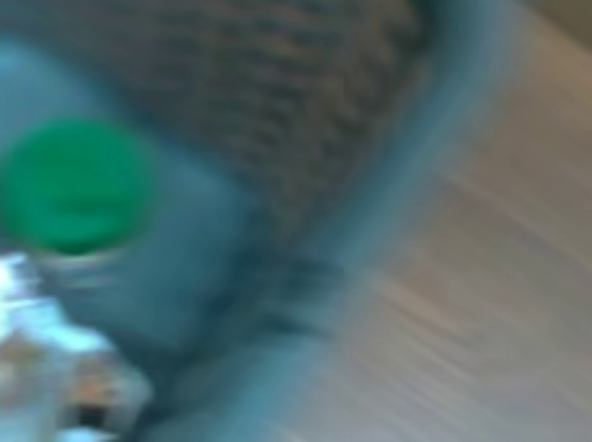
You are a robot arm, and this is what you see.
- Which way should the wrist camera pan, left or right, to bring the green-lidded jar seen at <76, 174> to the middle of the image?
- Left
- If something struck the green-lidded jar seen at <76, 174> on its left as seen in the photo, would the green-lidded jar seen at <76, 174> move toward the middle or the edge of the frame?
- The middle
